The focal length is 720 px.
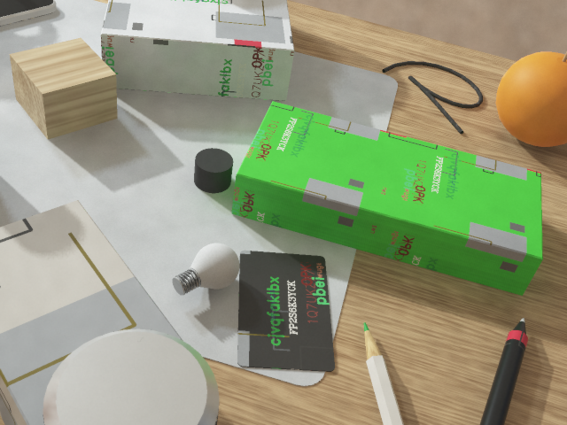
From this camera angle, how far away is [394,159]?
480mm

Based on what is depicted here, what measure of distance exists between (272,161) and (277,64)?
120 mm

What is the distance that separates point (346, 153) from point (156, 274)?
149 mm

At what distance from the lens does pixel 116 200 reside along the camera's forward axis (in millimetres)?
467

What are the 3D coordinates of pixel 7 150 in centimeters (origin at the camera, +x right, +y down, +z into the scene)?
(-18.8, -4.2, 48.7)

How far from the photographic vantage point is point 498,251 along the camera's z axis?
43.4cm

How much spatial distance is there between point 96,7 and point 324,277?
1.169ft

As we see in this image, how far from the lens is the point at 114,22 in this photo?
536 millimetres

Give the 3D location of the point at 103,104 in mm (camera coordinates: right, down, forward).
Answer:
(-129, -77, 513)

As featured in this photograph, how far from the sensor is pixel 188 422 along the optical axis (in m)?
0.21

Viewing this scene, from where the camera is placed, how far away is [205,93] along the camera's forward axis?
22.19 inches

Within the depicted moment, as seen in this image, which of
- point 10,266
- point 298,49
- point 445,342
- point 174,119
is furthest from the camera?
point 298,49

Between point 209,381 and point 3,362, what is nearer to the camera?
point 209,381

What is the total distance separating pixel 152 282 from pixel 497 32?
63.2cm

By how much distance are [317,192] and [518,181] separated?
0.14 metres

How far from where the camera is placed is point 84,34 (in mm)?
606

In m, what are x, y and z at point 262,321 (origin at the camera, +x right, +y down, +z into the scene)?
(-0.012, 0.063, 0.410)

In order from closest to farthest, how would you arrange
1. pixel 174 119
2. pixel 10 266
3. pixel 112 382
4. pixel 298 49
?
pixel 112 382
pixel 10 266
pixel 174 119
pixel 298 49

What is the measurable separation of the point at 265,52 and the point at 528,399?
30.6 centimetres

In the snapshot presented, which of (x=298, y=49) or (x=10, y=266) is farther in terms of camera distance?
(x=298, y=49)

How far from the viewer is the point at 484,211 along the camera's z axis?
0.45m

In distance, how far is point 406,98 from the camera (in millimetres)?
603

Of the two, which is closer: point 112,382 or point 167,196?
point 112,382
